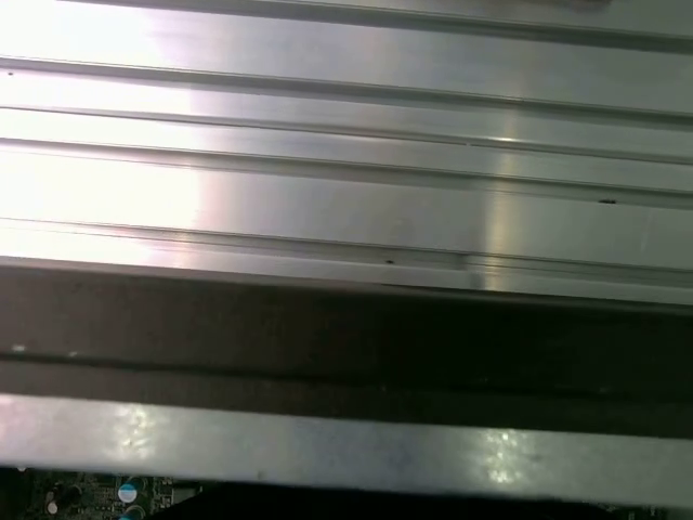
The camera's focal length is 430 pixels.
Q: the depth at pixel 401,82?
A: 0.211 meters
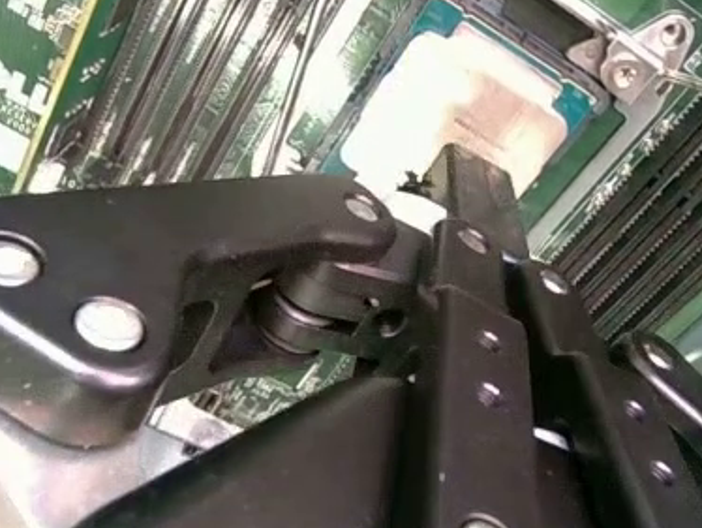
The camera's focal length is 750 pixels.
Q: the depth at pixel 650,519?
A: 0.074 meters
